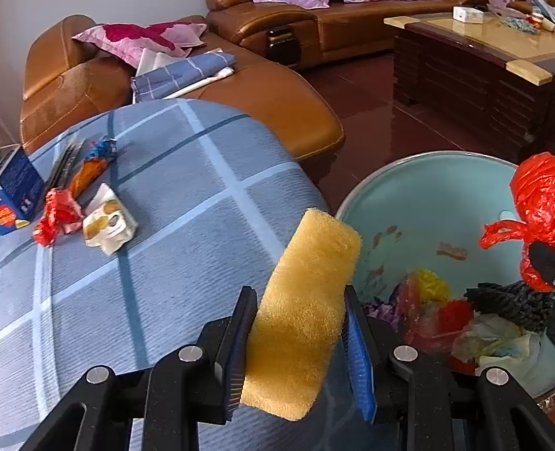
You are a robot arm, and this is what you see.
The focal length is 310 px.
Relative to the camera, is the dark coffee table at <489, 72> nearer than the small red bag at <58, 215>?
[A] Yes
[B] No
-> B
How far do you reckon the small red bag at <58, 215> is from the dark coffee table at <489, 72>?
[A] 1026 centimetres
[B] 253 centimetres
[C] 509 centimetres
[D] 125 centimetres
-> D
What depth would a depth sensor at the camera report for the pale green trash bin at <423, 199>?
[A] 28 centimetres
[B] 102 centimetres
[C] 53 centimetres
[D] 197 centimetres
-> A
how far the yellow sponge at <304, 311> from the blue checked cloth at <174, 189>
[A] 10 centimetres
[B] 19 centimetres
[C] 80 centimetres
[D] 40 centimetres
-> B
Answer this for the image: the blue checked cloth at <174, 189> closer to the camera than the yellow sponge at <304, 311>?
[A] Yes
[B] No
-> B
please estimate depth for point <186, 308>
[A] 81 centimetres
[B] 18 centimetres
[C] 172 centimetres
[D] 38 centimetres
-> B
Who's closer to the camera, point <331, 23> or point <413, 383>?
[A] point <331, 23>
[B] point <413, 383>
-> B
